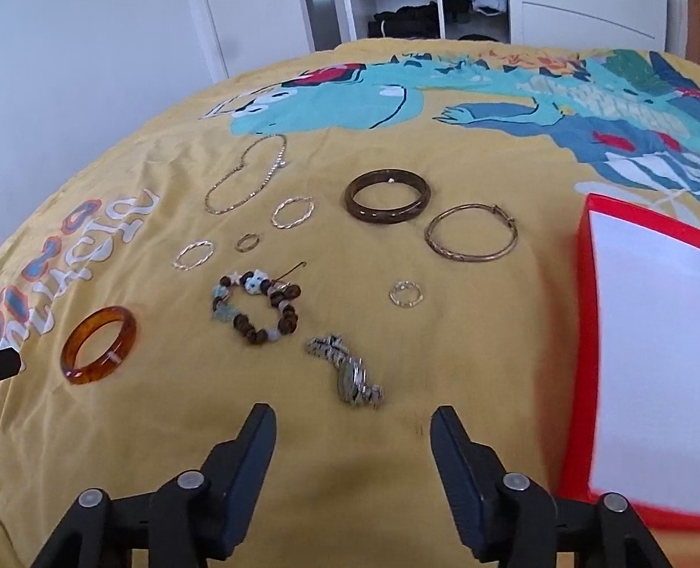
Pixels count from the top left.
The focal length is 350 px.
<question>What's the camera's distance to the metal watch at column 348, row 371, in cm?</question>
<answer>18.1cm.</answer>
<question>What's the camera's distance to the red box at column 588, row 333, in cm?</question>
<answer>15.2cm.</answer>
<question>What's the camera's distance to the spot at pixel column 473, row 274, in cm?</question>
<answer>21.7cm.</answer>
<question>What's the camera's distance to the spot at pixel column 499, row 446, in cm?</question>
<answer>13.9cm.</answer>
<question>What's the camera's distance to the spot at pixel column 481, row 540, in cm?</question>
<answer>5.7cm.</answer>
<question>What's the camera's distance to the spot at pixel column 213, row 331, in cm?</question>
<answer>21.5cm.</answer>
